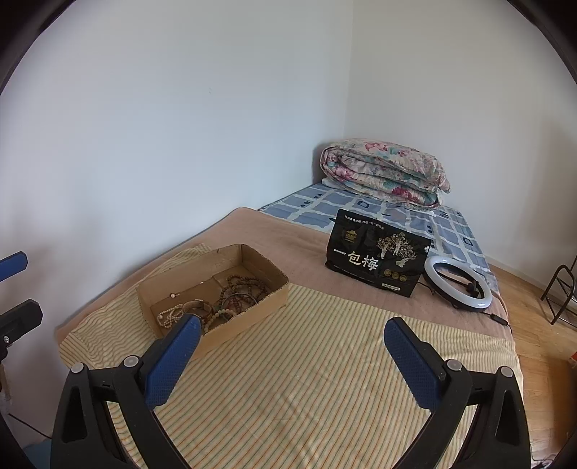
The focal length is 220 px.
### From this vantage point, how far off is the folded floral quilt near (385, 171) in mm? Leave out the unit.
1069

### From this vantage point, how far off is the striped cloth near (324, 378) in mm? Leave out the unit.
301

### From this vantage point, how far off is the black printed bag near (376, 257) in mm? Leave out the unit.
489

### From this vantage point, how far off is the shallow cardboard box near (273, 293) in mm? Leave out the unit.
373

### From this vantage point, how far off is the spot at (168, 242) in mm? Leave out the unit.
566

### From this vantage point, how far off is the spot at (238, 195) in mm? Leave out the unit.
773

